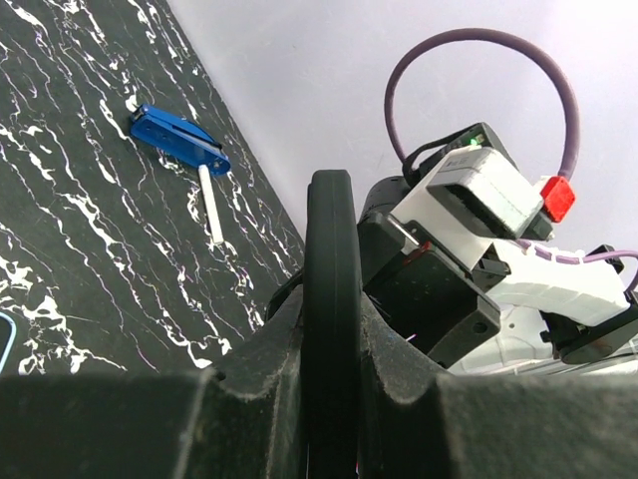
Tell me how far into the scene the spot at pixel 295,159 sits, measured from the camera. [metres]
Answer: 0.824 metres
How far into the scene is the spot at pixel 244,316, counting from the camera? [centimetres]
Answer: 58.6 centimetres
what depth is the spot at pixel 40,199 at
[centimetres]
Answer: 40.2 centimetres
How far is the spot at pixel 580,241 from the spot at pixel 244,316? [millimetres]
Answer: 577 millimetres
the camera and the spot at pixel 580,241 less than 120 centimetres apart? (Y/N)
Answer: Y
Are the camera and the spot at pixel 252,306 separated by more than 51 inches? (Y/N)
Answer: N
